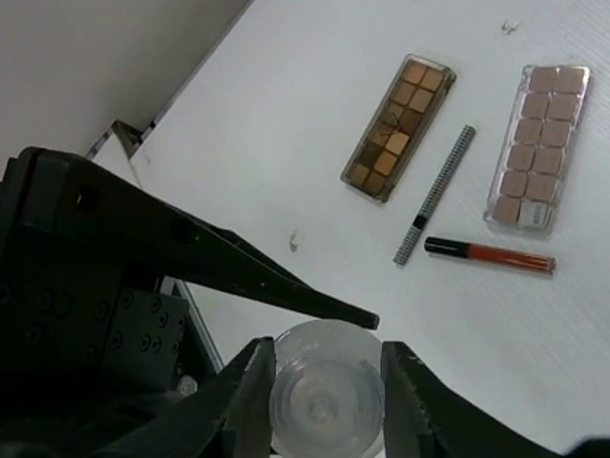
Input: Say whether the spot at column 321, row 98 is located less than 0.3 m from the camera that shot this. Write 1 for yes and 0 for no.
Output: 0
Input: From the camera's point of view, is the spot at column 408, row 135 or the spot at column 83, row 98 farther away?
Output: The spot at column 83, row 98.
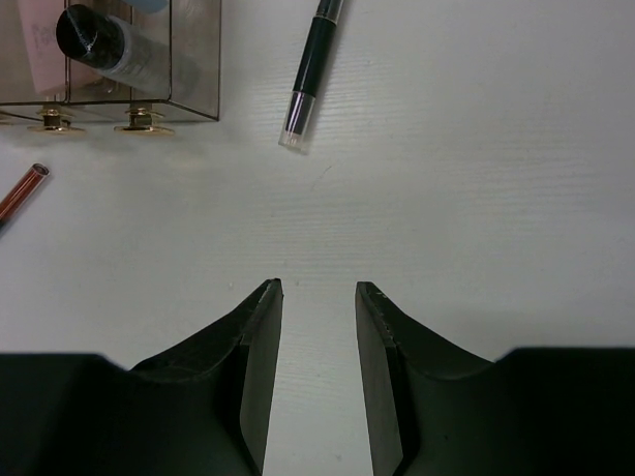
Input: Say whether the spot at column 174, row 322 is located less than 0.44 m from the camera that shot this. Write 1 for yes and 0 for no.
Output: 1
Input: From the camera's point of view, is the spot at column 18, row 338 or the spot at column 150, row 264 farther away?
Output: The spot at column 18, row 338.
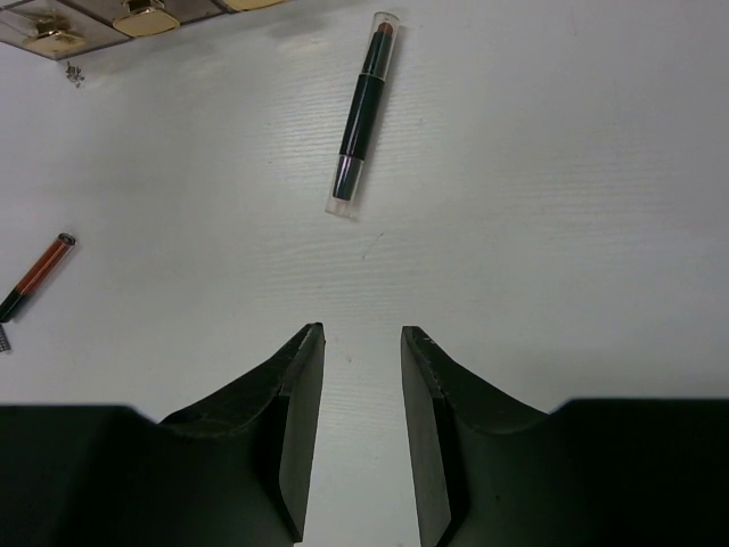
Input: Say whether the spot at column 666, row 130 is located less than 0.11 m from the camera that shot this. Write 1 for yes and 0 for no.
Output: 0
Input: From the camera's point of view, is the spot at column 691, row 280 or the spot at column 361, row 525 farther away?
Output: The spot at column 361, row 525.
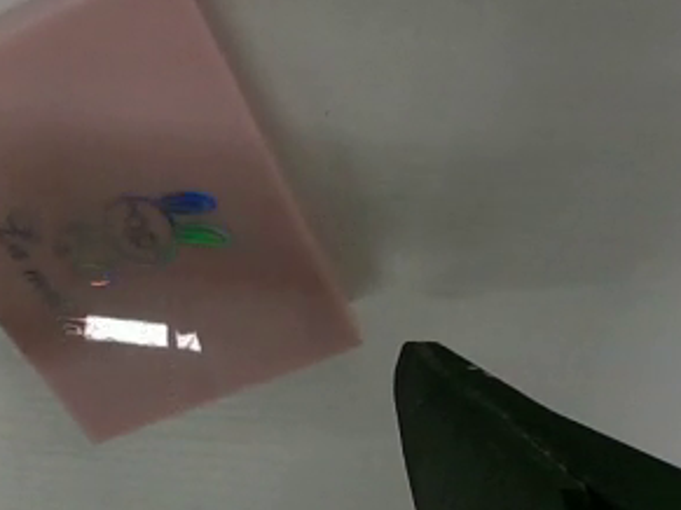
Input: Say whether the spot at column 501, row 302 is located less than 0.08 m from the camera that shot this. Write 1 for yes and 0 for no.
Output: 0
Input: From the camera's point of view, is the spot at column 366, row 368 or the spot at column 457, row 31 farther away?
Output: The spot at column 366, row 368.
